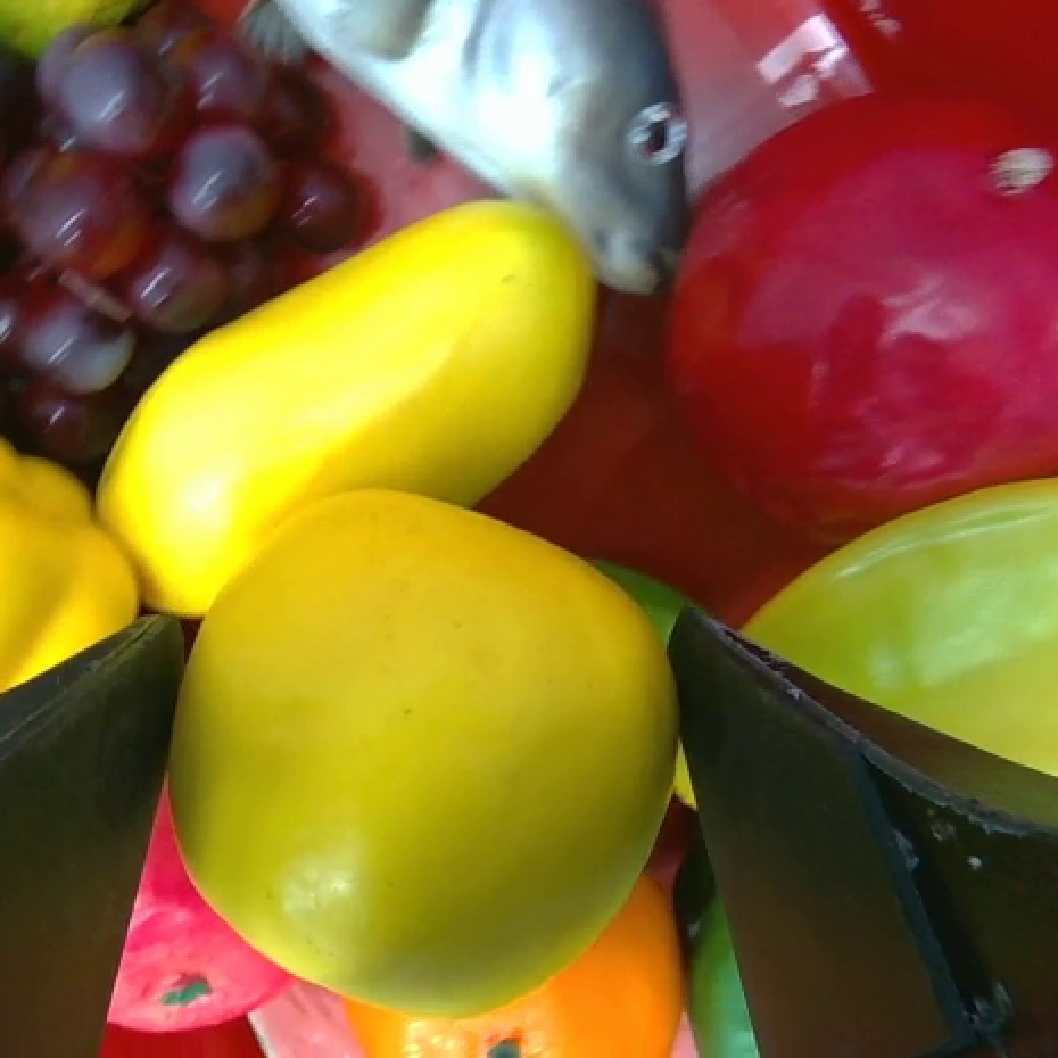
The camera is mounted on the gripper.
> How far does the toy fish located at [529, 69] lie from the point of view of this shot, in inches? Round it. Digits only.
6
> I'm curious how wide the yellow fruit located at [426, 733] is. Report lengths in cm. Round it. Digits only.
7
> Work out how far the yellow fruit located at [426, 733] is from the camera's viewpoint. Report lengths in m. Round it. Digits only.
0.11
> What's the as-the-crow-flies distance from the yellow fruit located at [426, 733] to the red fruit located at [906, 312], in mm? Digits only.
90
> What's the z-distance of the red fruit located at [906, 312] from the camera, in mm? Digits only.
127
